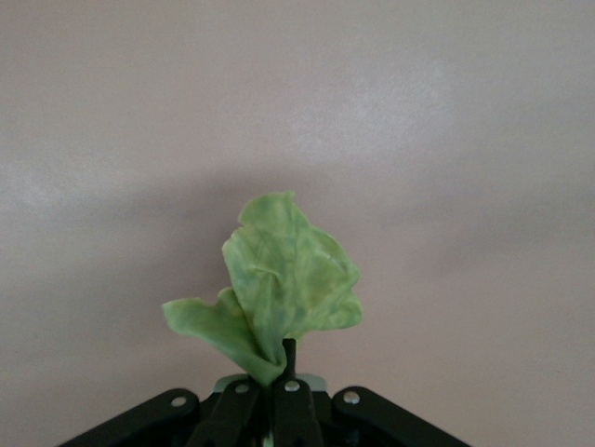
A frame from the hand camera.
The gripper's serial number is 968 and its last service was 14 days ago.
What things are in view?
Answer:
A green leaf, a black gripper with metal screws, and a plain greyish-beige surface.
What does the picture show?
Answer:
A black gripper holds a green, lettuce-like leaf in front of a plain, slightly shiny greyish-beige surface.
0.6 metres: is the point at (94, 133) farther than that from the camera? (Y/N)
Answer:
N
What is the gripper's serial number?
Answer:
The gripper's serial number is 968.
